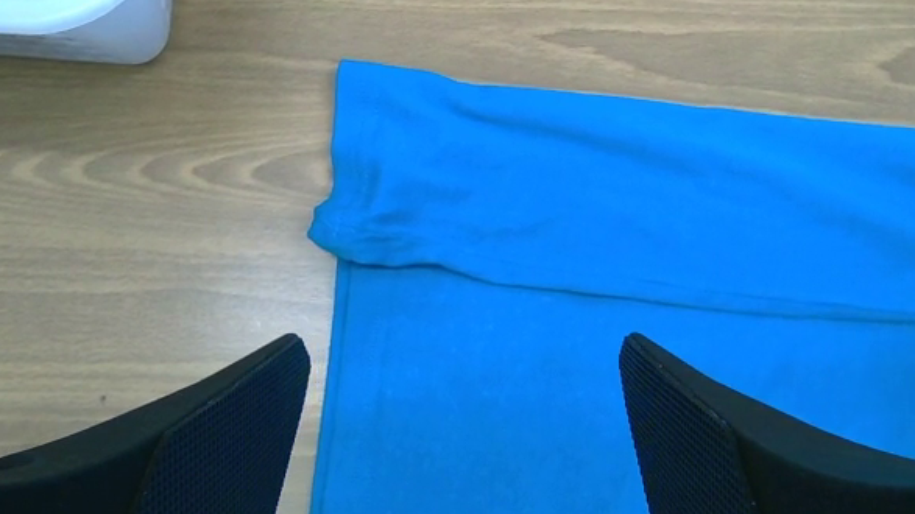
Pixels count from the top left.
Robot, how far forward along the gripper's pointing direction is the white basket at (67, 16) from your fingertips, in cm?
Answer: 9.7 cm
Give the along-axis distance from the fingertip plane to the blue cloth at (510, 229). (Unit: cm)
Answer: 12.2 cm
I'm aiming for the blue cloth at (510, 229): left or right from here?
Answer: right
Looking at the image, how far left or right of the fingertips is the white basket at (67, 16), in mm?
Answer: left: 123 mm
